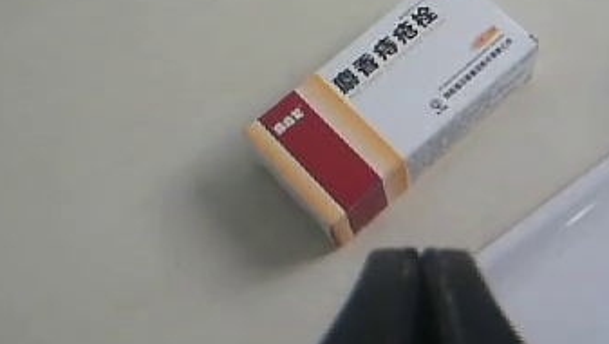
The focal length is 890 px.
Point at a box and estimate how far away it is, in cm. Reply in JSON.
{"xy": [353, 136], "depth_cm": 37.5}
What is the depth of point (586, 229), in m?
0.383
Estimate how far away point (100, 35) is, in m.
0.442
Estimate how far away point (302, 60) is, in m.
0.429
